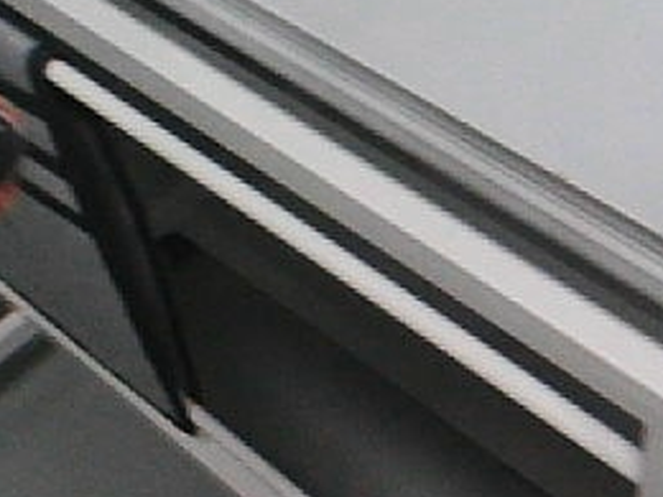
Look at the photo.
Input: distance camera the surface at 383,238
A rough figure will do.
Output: about 0.38 m
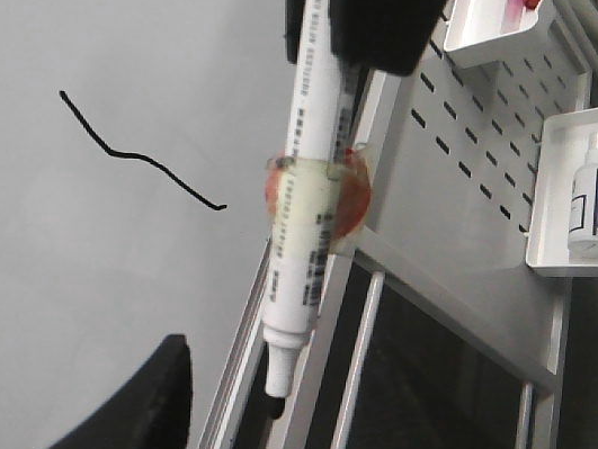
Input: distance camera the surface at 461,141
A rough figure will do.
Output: about 0.54 m
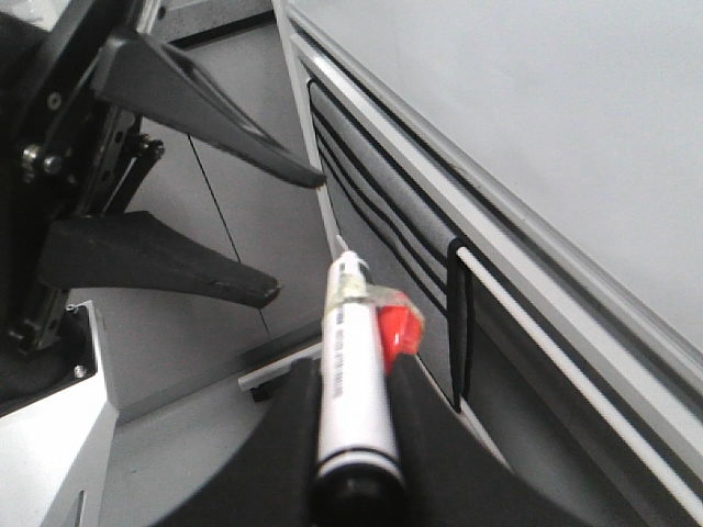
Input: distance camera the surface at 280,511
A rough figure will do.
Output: about 0.06 m
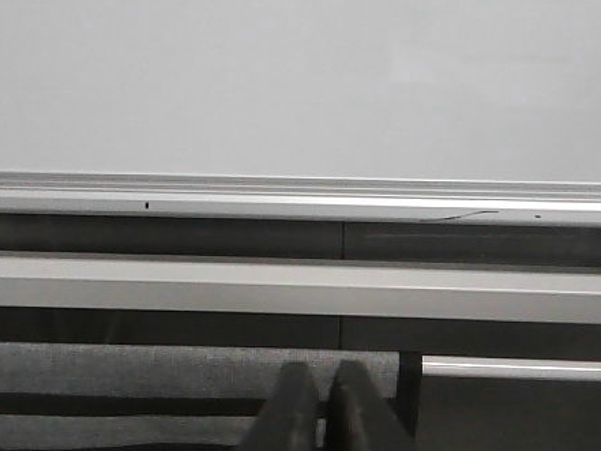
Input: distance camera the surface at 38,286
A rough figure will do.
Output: about 0.32 m
